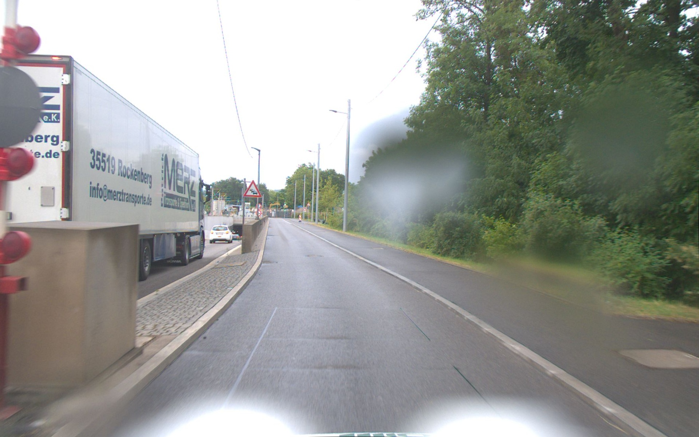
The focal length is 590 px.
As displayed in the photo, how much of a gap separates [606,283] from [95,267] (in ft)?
36.6

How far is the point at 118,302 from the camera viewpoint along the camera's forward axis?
216 inches

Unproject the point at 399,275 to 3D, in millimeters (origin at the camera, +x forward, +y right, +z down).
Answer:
(15377, 1155, 1520)

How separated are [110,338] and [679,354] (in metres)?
5.94

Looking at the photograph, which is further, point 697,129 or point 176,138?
point 176,138

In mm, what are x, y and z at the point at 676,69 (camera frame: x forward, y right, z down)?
(18318, 10031, -4326)

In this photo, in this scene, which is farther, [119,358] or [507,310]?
[507,310]

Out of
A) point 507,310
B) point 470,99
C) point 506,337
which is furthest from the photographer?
point 470,99

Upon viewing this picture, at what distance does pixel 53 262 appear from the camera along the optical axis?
15.5ft

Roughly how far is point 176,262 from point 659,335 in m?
15.6

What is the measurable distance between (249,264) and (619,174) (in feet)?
36.1

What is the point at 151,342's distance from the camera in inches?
273

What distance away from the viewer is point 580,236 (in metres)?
14.1

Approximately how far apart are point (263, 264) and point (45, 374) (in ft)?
46.3

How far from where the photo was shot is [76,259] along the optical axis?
15.8 feet

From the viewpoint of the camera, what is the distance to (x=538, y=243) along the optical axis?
15.0 meters

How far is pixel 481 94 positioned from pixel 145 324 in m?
26.2

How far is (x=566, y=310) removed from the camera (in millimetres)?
9581

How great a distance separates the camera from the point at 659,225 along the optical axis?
631 inches

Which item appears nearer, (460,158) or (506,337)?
(506,337)

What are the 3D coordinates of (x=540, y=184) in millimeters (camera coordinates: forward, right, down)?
(20351, 6412, -1011)

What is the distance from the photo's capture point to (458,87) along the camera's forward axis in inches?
1227

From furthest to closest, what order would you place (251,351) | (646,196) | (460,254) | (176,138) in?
(460,254)
(176,138)
(646,196)
(251,351)
